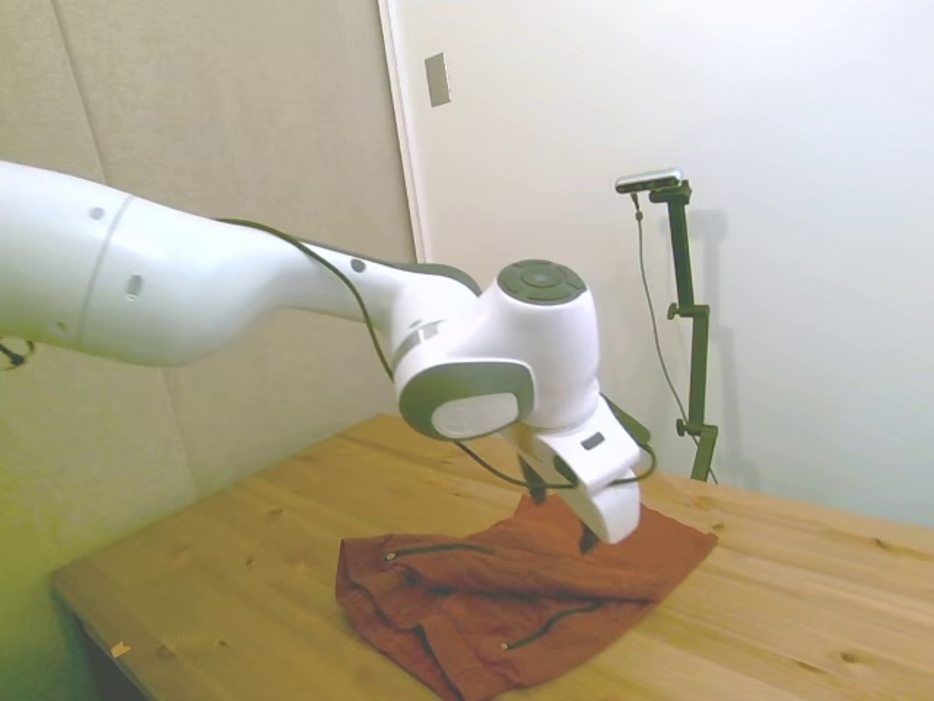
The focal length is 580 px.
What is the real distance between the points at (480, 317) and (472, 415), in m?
0.08
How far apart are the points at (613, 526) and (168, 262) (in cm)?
41.2
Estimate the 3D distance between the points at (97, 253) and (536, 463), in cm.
43.5
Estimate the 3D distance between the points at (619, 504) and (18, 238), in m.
0.47
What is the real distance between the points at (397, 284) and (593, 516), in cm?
28.2
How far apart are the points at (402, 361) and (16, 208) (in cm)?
26.5
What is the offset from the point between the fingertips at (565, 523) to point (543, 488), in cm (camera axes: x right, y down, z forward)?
-2.4, -3.8, 1.2
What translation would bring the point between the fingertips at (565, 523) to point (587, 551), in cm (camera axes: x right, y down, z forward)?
1.6, 1.7, -4.4
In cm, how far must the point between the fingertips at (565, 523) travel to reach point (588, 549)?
5.1
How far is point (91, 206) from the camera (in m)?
0.35
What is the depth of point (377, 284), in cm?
51.4
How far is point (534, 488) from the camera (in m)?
0.68
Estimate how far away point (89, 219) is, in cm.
34.2
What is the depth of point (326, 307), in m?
0.51
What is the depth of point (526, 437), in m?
0.53
